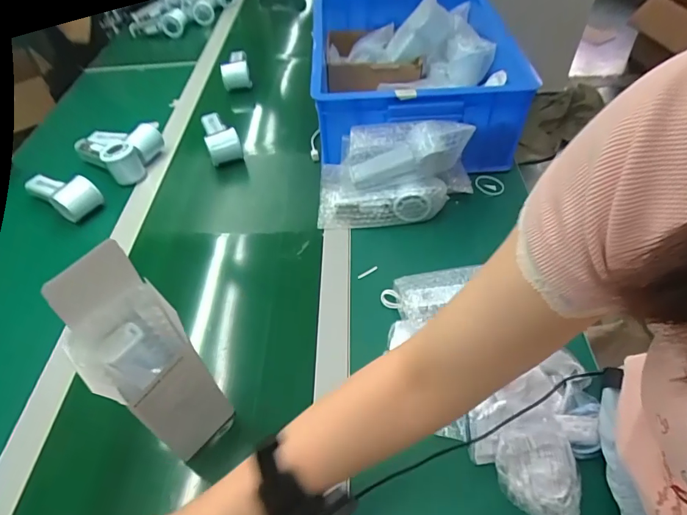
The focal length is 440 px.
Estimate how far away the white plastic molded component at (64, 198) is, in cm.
72.4
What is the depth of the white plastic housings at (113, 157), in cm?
80.7
